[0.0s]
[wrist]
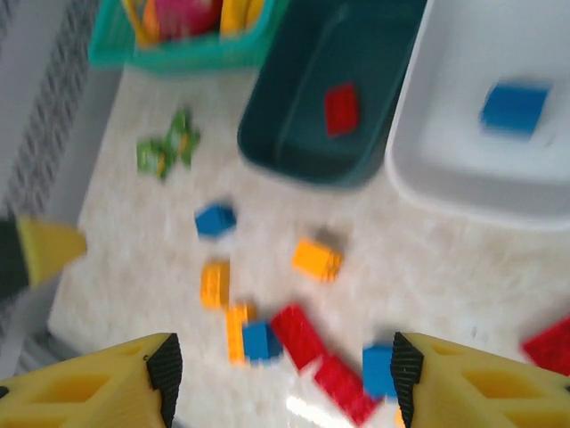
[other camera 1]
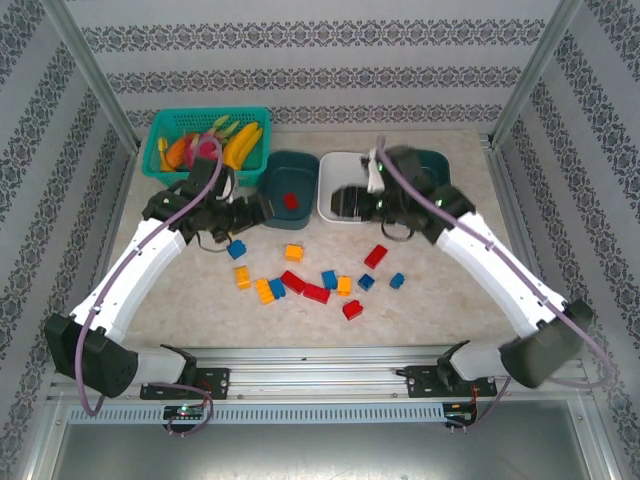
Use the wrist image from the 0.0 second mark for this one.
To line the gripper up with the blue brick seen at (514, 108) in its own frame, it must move 2.9cm up.
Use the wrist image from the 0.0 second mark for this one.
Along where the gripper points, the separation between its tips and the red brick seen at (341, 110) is 32.8cm.
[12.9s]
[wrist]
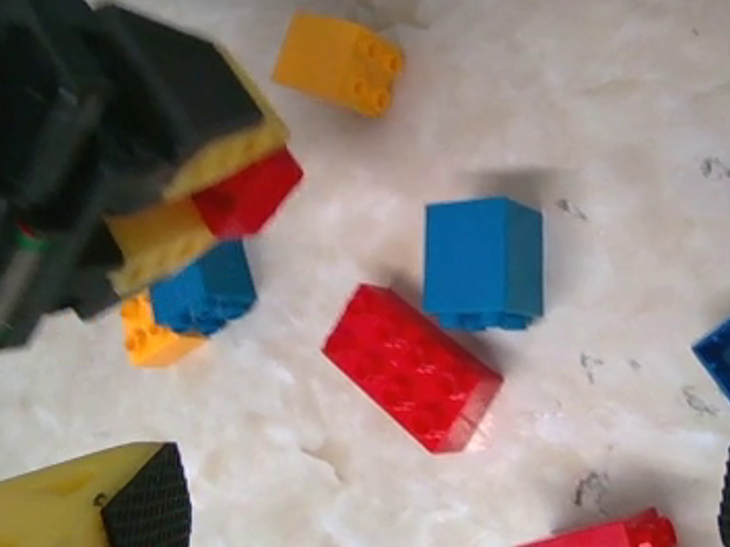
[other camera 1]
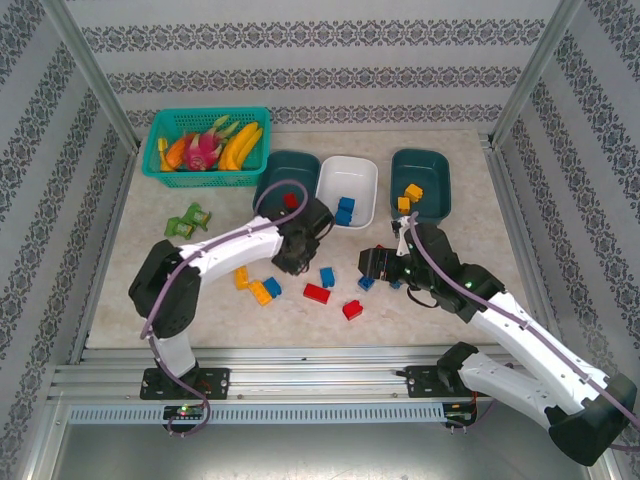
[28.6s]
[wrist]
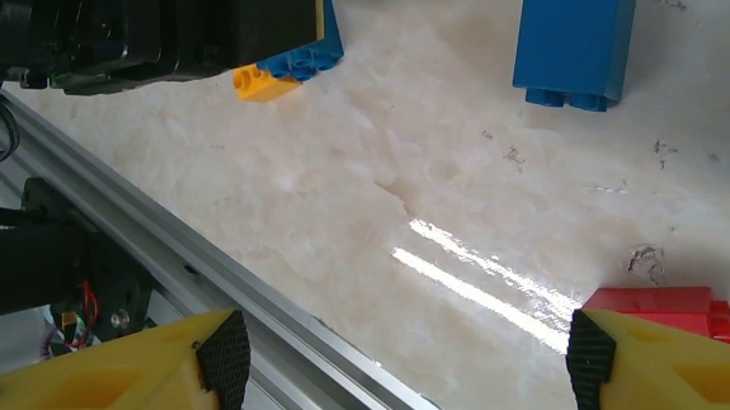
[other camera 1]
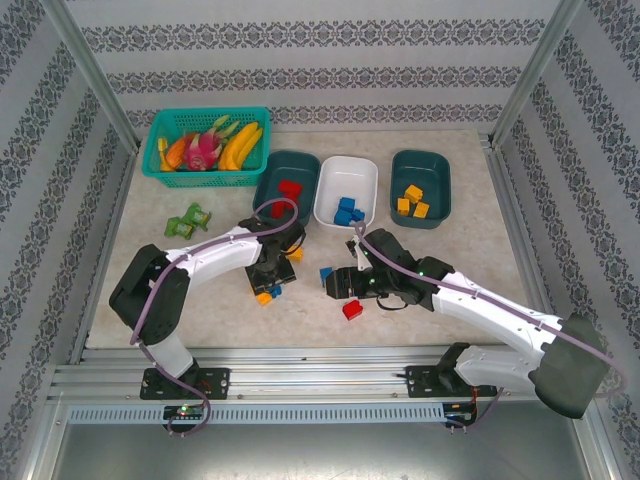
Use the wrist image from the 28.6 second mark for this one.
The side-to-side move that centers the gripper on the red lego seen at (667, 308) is 8.0cm to the right.
